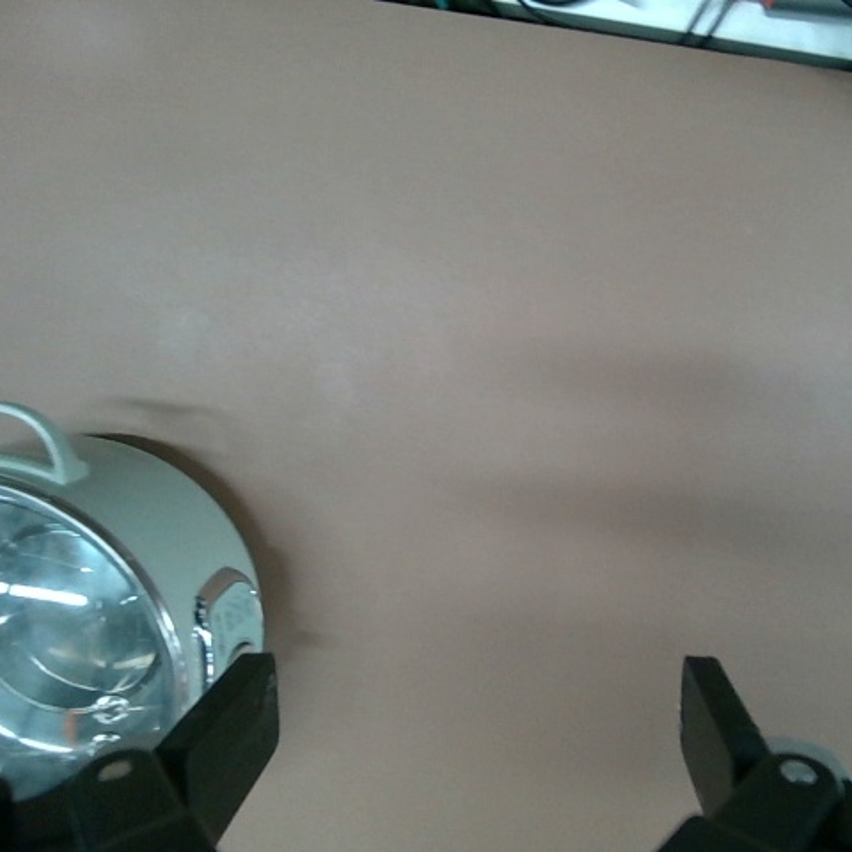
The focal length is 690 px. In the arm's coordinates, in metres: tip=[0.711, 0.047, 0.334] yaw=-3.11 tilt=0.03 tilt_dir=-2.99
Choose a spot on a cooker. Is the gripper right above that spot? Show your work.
Cooker: pixel (73, 586)
Spot straight below the gripper: (495, 479)
Error right in the image ≈ -0.283 m
Error up in the image ≈ -0.058 m
Image right, in the arm's axes = (cos(yaw), sin(yaw)) = (cos(-3.11), sin(-3.11)) = (-1.000, -0.032)
Image up, in the arm's axes = (-sin(yaw), cos(yaw)) = (0.032, -1.000)
Move = error right × image right + error up × image up = -0.283 × (-1.000, -0.032) + (-0.058) × (0.032, -1.000) = (0.281, 0.067) m
New position = tip + move = (0.711, 0.047) + (0.281, 0.067) = (0.992, 0.114) m
Length of the move = √(0.281² + 0.067²) = 0.289 m
Lined up (within 0.02 m)? 0.289 ≥ 0.02, so no
